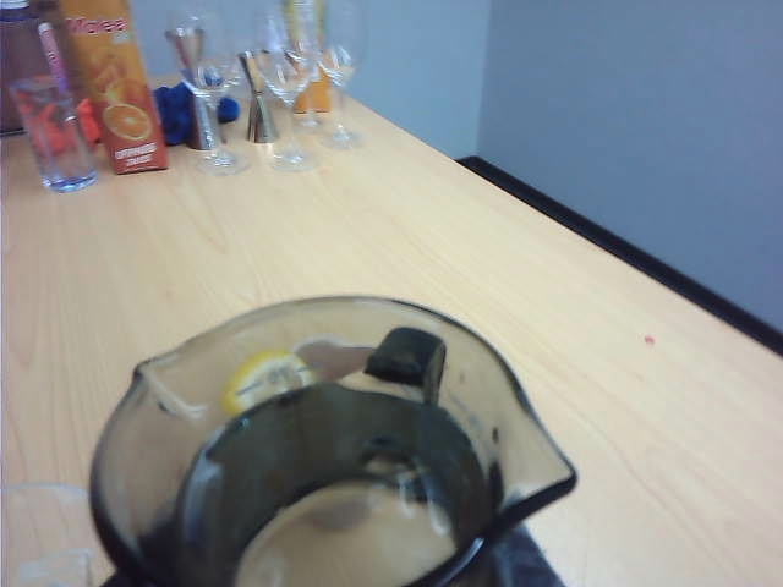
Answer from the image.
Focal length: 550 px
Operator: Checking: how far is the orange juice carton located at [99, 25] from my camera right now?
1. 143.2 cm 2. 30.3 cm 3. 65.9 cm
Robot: 3.
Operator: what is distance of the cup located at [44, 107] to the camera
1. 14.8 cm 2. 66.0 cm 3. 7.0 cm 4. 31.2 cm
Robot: 2.
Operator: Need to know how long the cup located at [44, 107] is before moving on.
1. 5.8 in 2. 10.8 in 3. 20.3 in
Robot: 1.
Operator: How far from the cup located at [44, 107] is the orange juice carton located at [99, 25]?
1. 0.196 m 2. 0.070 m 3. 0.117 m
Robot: 3.
